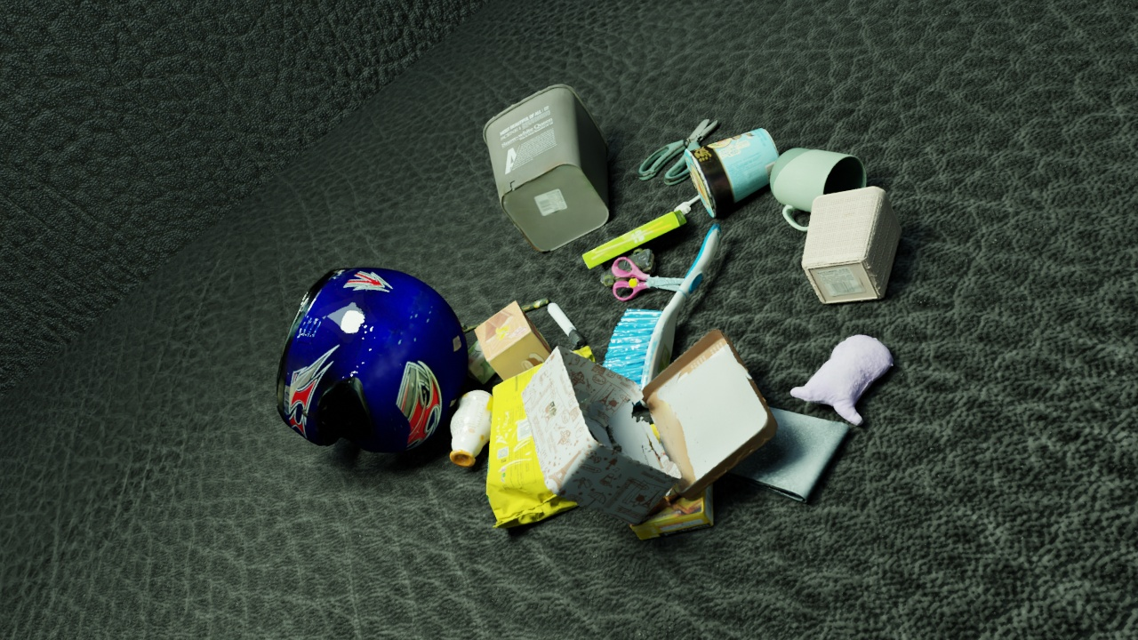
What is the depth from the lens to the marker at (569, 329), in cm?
124.3
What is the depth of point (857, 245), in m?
0.936
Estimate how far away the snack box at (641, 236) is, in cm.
126.3
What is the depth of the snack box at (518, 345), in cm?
119.0
